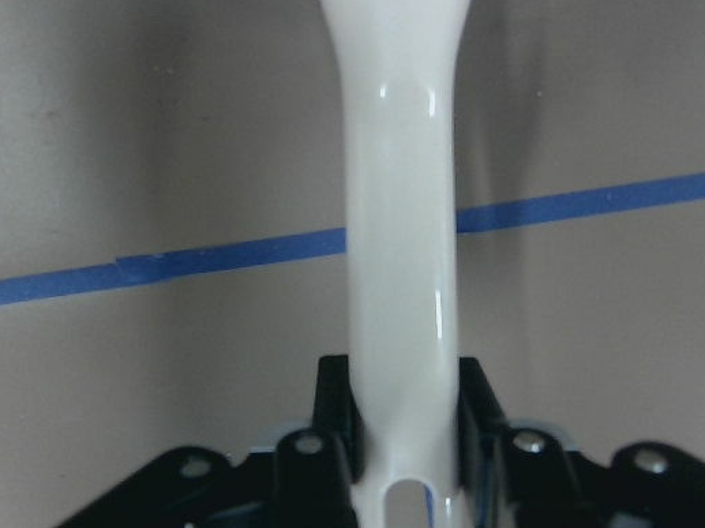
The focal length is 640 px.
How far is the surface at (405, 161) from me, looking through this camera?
13.5 centimeters
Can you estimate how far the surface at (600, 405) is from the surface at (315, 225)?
14.1 centimeters
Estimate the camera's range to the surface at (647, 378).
25.8 centimeters
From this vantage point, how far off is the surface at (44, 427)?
25.8 centimeters
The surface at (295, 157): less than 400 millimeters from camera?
yes
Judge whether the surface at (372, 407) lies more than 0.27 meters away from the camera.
no
